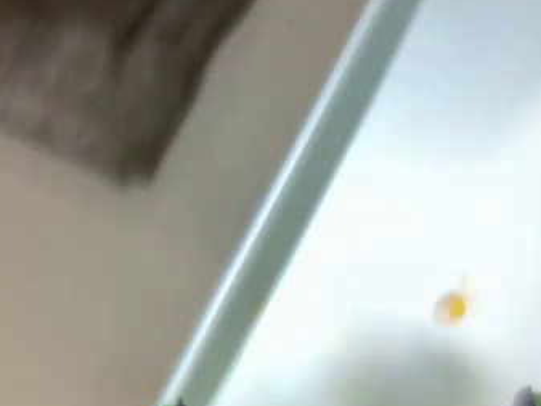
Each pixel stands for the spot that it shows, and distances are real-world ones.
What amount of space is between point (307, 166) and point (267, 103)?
1.59 inches

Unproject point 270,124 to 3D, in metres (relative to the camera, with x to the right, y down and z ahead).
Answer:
(0.000, -0.034, 0.253)

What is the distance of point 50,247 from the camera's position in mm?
261

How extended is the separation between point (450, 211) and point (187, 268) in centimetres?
11.5

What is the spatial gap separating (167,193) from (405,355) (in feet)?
0.407

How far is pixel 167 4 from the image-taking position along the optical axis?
0.256m

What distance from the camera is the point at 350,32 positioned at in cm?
25.4

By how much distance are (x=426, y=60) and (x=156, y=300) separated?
0.159 meters

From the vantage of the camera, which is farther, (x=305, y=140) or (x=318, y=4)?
(x=318, y=4)

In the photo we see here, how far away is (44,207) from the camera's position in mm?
263

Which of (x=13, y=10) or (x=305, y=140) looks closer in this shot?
(x=305, y=140)

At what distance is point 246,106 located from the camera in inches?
10.05

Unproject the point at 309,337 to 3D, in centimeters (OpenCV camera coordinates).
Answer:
(1.7, 5.6, 24.1)

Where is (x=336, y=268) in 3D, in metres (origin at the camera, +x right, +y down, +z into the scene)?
(0.028, 0.027, 0.242)

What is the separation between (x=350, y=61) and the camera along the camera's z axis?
229 millimetres

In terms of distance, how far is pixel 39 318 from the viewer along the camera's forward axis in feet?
0.847

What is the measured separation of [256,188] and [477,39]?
0.120 meters

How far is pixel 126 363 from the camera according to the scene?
250 millimetres

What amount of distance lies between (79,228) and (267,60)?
11.5 centimetres

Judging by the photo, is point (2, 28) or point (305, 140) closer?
point (305, 140)

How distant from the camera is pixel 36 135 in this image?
0.260 metres
